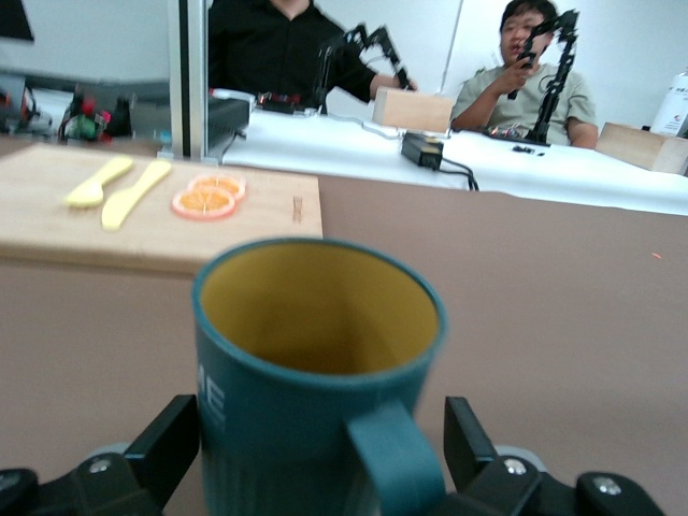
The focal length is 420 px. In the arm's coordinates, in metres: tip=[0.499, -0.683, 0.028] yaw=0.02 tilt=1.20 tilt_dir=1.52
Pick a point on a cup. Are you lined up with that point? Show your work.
Cup: pixel (320, 332)
Where the gripper would land if lowered vertically: (311, 476)
Offset right in the picture ≈ -0.004 m
Offset up in the picture ≈ 0.026 m
Picture right, in the arm's axes = (cos(yaw), sin(yaw)) = (cos(0.02), sin(0.02)) = (1.000, 0.020)
Picture up, in the arm's axes = (-sin(yaw), cos(yaw)) = (-0.020, 1.000)
Move = offset right · picture right + offset up · picture up = -0.004 · (1.000, 0.020) + 0.026 · (-0.020, 1.000) = (-0.005, 0.026) m
New position = tip + move = (0.499, -0.683) + (-0.005, 0.026) = (0.494, -0.657) m
Length of the move = √((-0.005)² + 0.026²) = 0.026 m
Lined up (within 0.02 m)? 0.026 ≥ 0.02, so no
